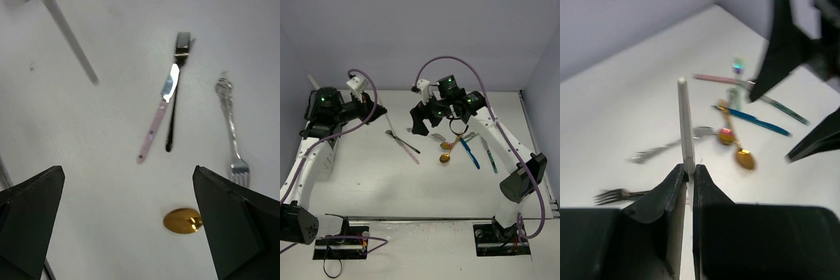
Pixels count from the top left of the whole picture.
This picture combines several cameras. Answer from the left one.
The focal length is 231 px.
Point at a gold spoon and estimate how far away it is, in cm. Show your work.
Pixel: (181, 220)
Edge pixels: (180, 208), (184, 233)
Size in pixels = √((184 - 180)² + (233 - 208)²) = 25 px
True size ≈ 4.1 cm
Depth = focal length · true size / size in pixels = 231 · 4.1 / 25 = 37.9 cm
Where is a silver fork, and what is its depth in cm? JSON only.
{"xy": [232, 134], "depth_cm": 37.9}
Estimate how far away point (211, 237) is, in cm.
11.5
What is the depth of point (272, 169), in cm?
36.7
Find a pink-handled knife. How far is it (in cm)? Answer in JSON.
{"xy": [158, 119], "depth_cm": 40.0}
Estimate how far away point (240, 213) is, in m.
0.085
